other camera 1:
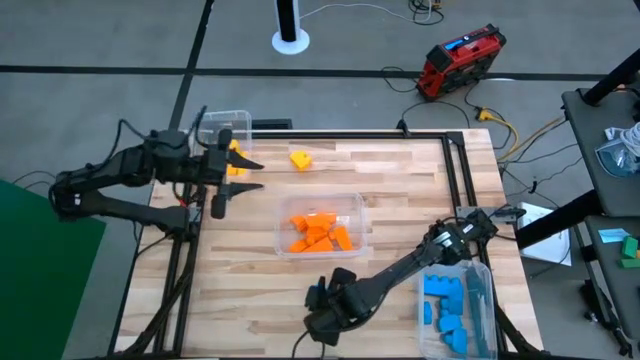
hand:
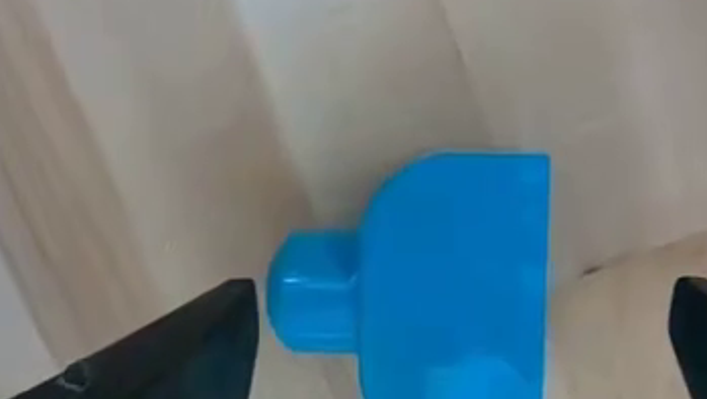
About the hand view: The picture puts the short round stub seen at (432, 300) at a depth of 12.8 cm.
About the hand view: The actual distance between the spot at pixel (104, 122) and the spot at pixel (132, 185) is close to 1.6 cm.
